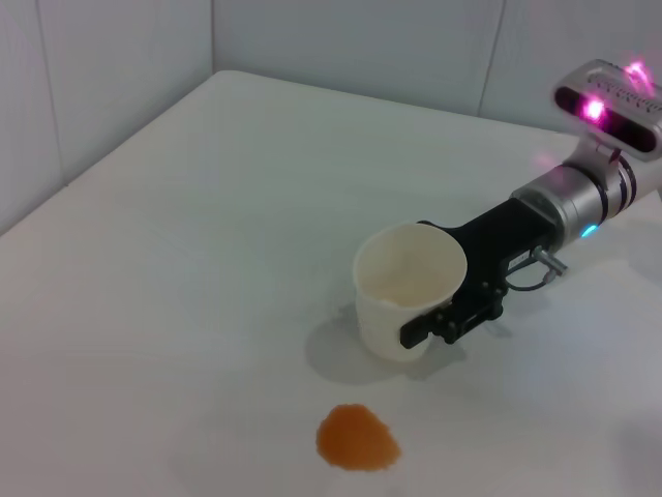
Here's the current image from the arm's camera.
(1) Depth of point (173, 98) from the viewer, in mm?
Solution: Around 786 mm.
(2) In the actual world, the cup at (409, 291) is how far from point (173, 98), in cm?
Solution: Around 47 cm.
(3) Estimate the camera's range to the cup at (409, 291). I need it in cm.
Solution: Around 45 cm.
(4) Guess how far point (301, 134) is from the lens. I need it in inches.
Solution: Around 30 in.
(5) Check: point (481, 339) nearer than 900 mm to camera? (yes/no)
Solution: Yes.
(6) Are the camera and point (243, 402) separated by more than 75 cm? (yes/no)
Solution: No.
